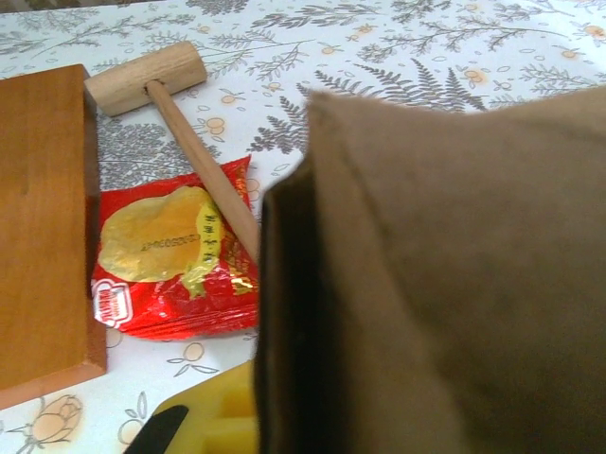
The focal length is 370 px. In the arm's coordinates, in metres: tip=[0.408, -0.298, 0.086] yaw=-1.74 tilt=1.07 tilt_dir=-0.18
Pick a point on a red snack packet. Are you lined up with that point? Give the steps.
Red snack packet: at (175, 276)
Where the gripper would land if it went straight down: (312, 408)
Offset right in the picture ≈ -0.057 m
Offset up in the picture ≈ 0.047 m
Picture right, in the arm's axes = (cos(yaw), sin(yaw)) = (cos(-1.74), sin(-1.74)) = (-0.168, -0.986)
Picture up, in the arm's axes = (-sin(yaw), cos(yaw)) = (0.986, -0.168)
Move = offset right × picture right + offset up × picture up = -0.057 × (-0.168, -0.986) + 0.047 × (0.986, -0.168) = (0.056, 0.048) m
Target = tip + move = (0.408, -0.298) + (0.056, 0.048) = (0.464, -0.250) m
Length of the move = √(0.056² + 0.048²) = 0.074 m
Lined up (within 0.02 m)? 0.074 ≥ 0.02, so no
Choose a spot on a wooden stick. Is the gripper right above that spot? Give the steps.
Wooden stick: at (232, 207)
Where the gripper would land if it went straight down: (312, 408)
Offset right in the picture ≈ -0.037 m
Offset up in the picture ≈ 0.083 m
Picture right, in the arm's axes = (cos(yaw), sin(yaw)) = (cos(-1.74), sin(-1.74)) = (-0.168, -0.986)
Picture up, in the arm's axes = (-sin(yaw), cos(yaw)) = (0.986, -0.168)
Move = offset right × picture right + offset up × picture up = -0.037 × (-0.168, -0.986) + 0.083 × (0.986, -0.168) = (0.088, 0.023) m
Target = tip + move = (0.408, -0.298) + (0.088, 0.023) = (0.496, -0.275) m
Length of the move = √(0.088² + 0.023²) = 0.091 m
Lined up (within 0.02 m)? 0.091 ≥ 0.02, so no
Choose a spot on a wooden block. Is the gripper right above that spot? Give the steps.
Wooden block: at (51, 336)
Where the gripper would land if it went straight down: (312, 408)
Offset right in the picture ≈ -0.106 m
Offset up in the picture ≈ 0.025 m
Picture right, in the arm's axes = (cos(yaw), sin(yaw)) = (cos(-1.74), sin(-1.74)) = (-0.168, -0.986)
Picture up, in the arm's axes = (-sin(yaw), cos(yaw)) = (0.986, -0.168)
Move = offset right × picture right + offset up × picture up = -0.106 × (-0.168, -0.986) + 0.025 × (0.986, -0.168) = (0.042, 0.100) m
Target = tip + move = (0.408, -0.298) + (0.042, 0.100) = (0.450, -0.198) m
Length of the move = √(0.042² + 0.100²) = 0.108 m
Lined up (within 0.02 m)? 0.108 ≥ 0.02, so no
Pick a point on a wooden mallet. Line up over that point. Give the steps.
Wooden mallet: at (148, 79)
Where the gripper would land if it went straight down: (312, 408)
Offset right in the picture ≈ -0.102 m
Offset up in the picture ≈ 0.187 m
Picture right, in the arm's axes = (cos(yaw), sin(yaw)) = (cos(-1.74), sin(-1.74)) = (-0.168, -0.986)
Picture up, in the arm's axes = (-sin(yaw), cos(yaw)) = (0.986, -0.168)
Move = offset right × picture right + offset up × picture up = -0.102 × (-0.168, -0.986) + 0.187 × (0.986, -0.168) = (0.202, 0.069) m
Target = tip + move = (0.408, -0.298) + (0.202, 0.069) = (0.610, -0.229) m
Length of the move = √(0.202² + 0.069²) = 0.213 m
Lined up before moving (within 0.02 m)? 0.213 ≥ 0.02, so no
